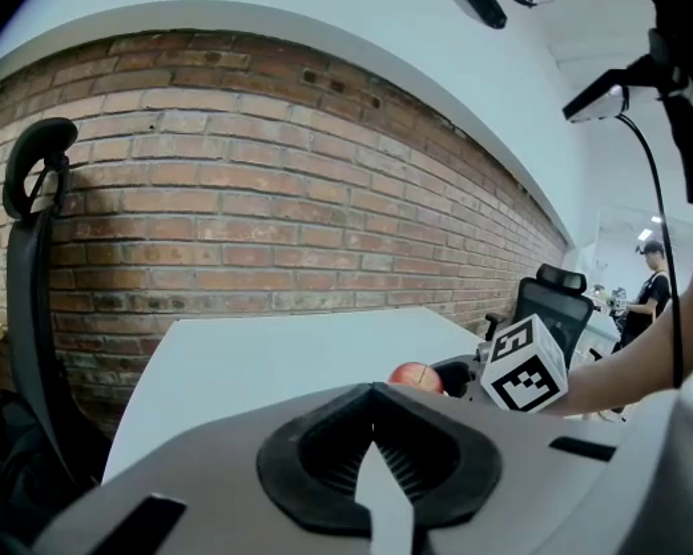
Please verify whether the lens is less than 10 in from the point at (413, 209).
Nope

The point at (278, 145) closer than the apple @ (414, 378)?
Nope

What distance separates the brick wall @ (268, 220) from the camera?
Roughly 17.8 in

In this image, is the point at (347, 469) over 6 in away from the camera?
Nope

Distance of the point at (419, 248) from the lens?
Roughly 25.6 in

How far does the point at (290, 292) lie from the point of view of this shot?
Roughly 20.4 in

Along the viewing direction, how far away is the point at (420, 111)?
Roughly 20.0 in

